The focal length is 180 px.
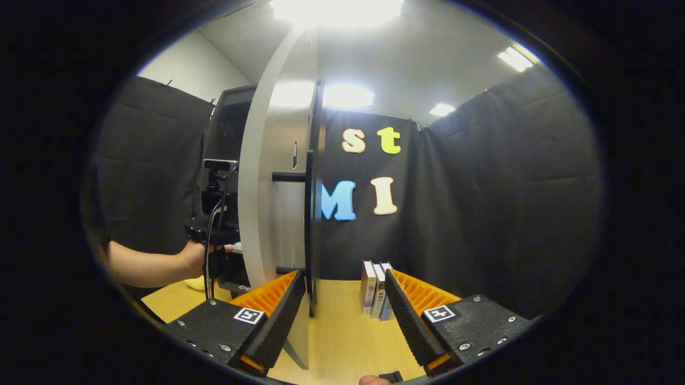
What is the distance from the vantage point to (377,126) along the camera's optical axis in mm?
1274

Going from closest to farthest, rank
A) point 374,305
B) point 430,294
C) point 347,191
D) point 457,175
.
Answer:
point 430,294 → point 374,305 → point 457,175 → point 347,191

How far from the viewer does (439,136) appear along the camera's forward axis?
1.011 metres

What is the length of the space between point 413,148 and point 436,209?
0.594 m

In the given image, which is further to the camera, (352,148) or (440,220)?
(352,148)

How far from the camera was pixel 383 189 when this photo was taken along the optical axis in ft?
3.700

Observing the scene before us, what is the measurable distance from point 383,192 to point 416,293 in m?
1.055

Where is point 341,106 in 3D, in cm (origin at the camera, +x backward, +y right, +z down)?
(-132.6, -1.4, -90.2)

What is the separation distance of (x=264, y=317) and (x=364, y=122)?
1446 millimetres

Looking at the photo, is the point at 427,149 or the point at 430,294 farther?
the point at 427,149

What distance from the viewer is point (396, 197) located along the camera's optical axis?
1.122 metres

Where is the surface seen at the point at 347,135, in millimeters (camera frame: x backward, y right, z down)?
(-1222, 29, -523)

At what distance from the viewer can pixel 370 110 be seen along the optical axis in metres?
1.340

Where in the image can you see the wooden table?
(348, 337)

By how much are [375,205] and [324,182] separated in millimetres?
369

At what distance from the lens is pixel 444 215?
0.890 meters

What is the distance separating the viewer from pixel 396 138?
1.253 m

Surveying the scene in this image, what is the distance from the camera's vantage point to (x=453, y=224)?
2.679 feet
